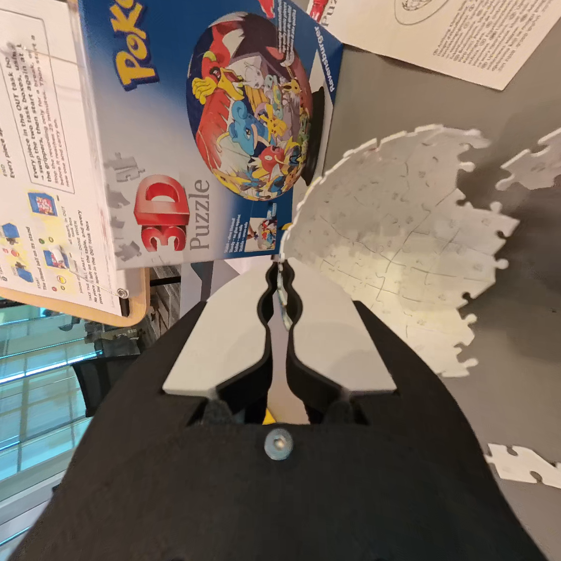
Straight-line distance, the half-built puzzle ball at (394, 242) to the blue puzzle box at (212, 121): 159 millimetres.
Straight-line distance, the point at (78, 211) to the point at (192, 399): 279 millimetres.
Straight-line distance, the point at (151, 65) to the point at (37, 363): 6606 millimetres.
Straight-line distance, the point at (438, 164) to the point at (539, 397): 158 millimetres.
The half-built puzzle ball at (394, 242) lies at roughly 181 millimetres from the camera.
